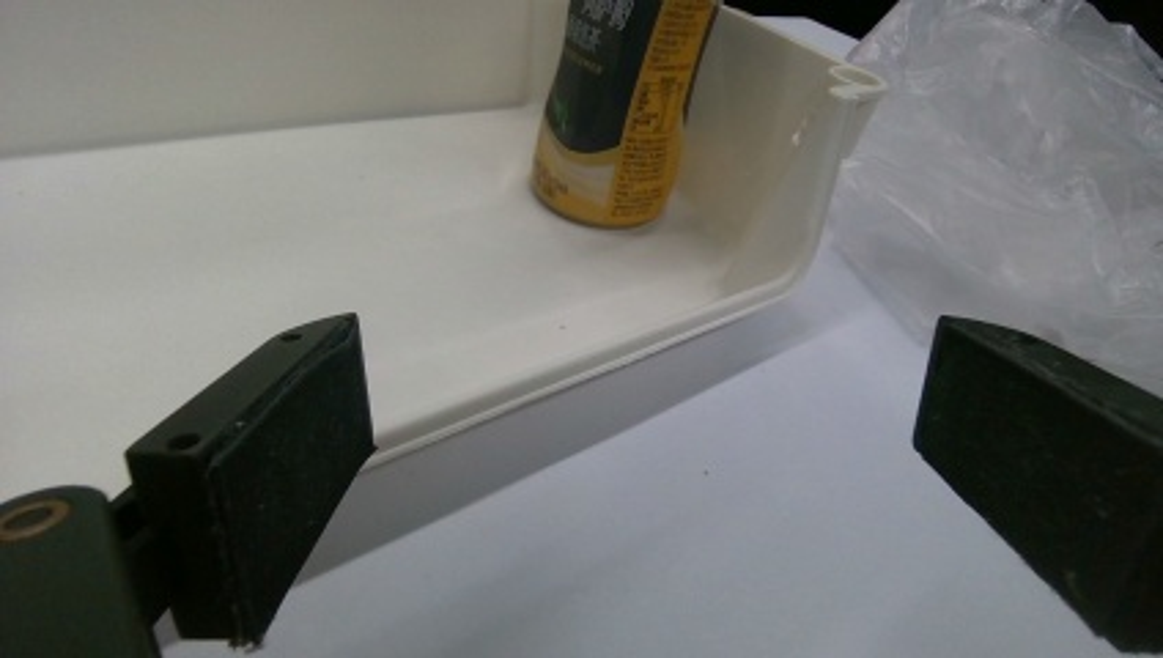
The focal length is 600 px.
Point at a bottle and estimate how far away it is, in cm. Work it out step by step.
Location: (607, 154)
Endpoints: (552, 88), (680, 119)
Size in the image = sqrt((680 - 552)^2 + (119 - 88)^2) = 132 px
Real size ≈ 5.0 cm
Depth = focal length * real size / size in the image = 600 * 5.0 / 132 = 22.7 cm
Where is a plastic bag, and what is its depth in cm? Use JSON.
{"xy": [999, 198], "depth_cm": 23.1}
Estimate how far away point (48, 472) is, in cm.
13.4
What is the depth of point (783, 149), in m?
0.221
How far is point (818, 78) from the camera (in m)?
0.204
